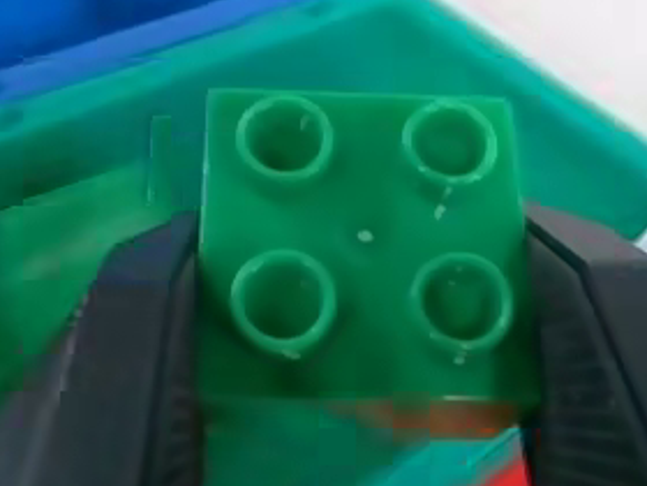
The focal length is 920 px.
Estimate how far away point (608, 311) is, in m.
0.071
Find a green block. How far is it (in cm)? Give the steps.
Pixel: (361, 216)
Edges: (199, 246), (523, 256)
Span in pixels = sqrt((523 - 199)^2 + (256 - 246)^2) = 324 px
Real span: about 3.0 cm
Depth = focal length * real span / span in pixels = 920 * 3.0 / 324 = 8.5 cm
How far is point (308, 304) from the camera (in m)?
0.084
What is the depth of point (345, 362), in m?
0.082
